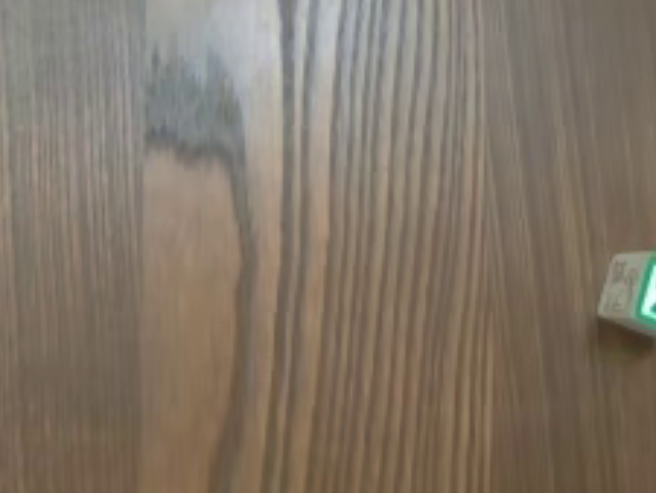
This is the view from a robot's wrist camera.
[INFO] 3D dist the spot at pixel <450, 30> to the spot at pixel <59, 217>: 19.1 cm
[INFO] Euclidean distance the spot at pixel <100, 369> to the spot at pixel <293, 322>: 8.1 cm
[INFO] the spot at pixel <304, 208> depth from viewpoint: 40.7 cm
[INFO] real distance the spot at pixel <62, 284> to the spot at pixel <438, 147>: 17.2 cm
